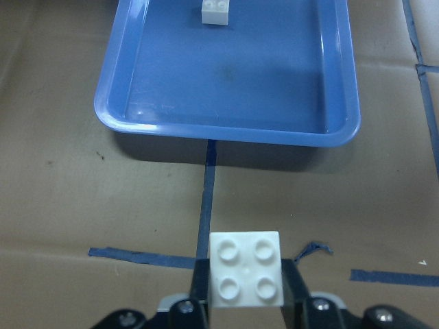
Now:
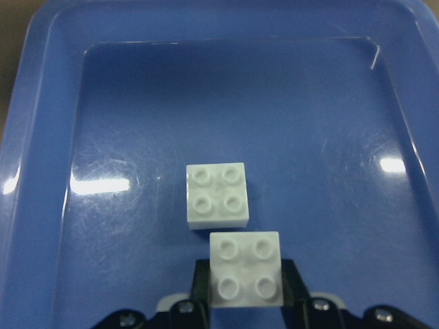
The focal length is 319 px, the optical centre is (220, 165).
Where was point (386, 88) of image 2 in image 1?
out of view
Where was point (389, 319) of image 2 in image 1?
on the gripper
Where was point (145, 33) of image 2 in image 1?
out of view
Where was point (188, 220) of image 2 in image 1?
[201, 11]
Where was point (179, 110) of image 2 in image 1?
out of view
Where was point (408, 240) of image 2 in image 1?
[302, 40]
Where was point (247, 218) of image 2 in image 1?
[226, 13]
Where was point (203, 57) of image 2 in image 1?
out of view
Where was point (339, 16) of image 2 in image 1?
out of view
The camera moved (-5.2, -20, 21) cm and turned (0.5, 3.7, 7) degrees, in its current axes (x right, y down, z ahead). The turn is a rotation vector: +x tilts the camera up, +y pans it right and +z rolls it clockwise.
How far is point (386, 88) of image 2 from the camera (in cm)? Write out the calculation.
Match in image 1: out of view, so can't triangulate
Depth by eye: about 22.2 cm
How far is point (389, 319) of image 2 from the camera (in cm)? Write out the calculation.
Match in image 1: it moves with the camera, so can't triangulate
Depth by eye: about 10.1 cm
